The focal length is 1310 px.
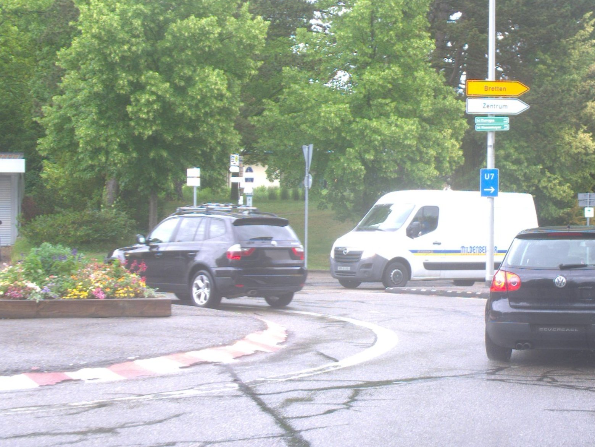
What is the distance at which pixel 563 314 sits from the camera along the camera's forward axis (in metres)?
12.9

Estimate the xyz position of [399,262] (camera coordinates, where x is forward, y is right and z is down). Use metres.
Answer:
(30.86, 2.42, 0.90)

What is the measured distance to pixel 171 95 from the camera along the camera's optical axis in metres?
35.7

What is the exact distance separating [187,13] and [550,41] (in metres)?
15.3

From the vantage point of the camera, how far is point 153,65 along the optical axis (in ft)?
119

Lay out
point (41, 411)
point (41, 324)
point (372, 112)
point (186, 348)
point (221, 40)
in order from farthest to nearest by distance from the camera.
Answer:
point (372, 112)
point (221, 40)
point (41, 324)
point (186, 348)
point (41, 411)

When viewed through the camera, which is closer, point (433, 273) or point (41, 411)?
point (41, 411)

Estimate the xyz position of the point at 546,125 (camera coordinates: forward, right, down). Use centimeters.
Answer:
(4613, 878, -343)

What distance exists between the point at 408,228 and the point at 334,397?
19508mm

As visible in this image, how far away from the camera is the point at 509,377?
1280cm

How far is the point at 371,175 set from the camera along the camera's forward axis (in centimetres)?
3910

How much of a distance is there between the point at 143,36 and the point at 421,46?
9.79 m

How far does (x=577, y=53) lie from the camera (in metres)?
45.6

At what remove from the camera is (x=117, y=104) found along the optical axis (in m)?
36.3

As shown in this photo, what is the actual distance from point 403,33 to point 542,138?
27.8 ft

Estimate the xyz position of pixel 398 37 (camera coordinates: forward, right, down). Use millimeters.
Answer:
(40532, 3129, -5724)

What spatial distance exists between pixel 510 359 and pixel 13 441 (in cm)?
610

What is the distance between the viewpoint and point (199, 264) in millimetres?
22413

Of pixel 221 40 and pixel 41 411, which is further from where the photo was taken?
pixel 221 40

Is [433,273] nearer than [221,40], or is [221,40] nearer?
[433,273]

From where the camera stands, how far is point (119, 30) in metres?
35.1

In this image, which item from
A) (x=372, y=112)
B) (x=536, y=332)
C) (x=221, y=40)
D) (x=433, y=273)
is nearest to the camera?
(x=536, y=332)

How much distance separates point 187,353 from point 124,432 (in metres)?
4.44
